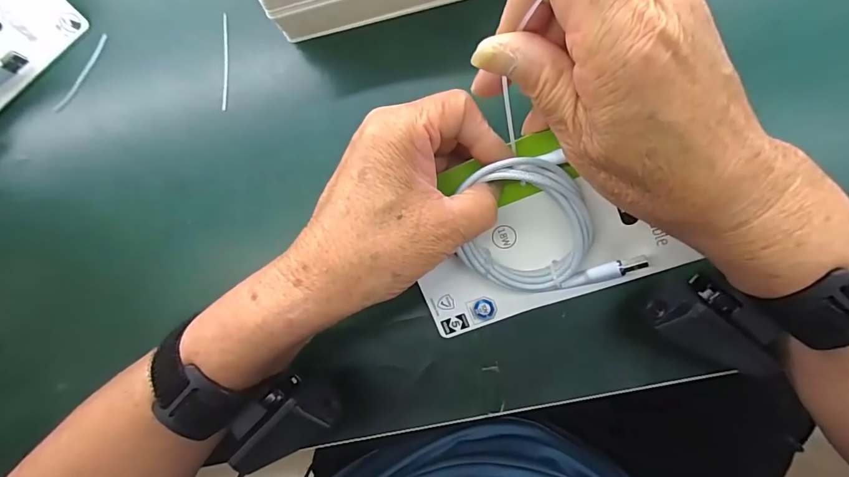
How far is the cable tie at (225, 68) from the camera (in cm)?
30.2
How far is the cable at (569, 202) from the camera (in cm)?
23.5
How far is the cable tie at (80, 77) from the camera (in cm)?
31.6
